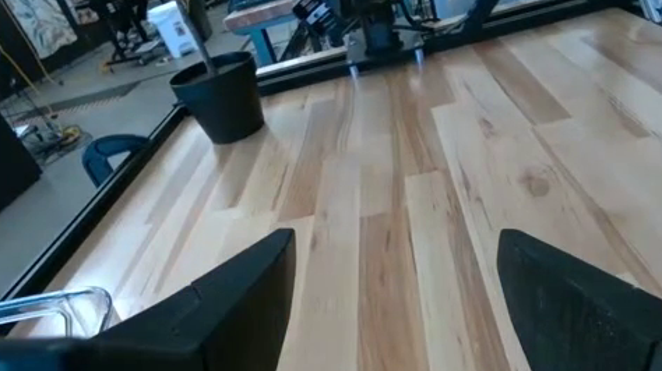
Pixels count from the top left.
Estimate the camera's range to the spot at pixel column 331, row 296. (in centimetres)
33.7 centimeters
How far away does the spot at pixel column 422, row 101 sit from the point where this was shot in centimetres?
57.5 centimeters
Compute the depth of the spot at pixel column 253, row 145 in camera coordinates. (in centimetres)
61.6 centimeters
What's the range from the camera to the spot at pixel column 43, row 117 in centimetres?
363.2 centimeters
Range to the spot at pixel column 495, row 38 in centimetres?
69.4 centimeters
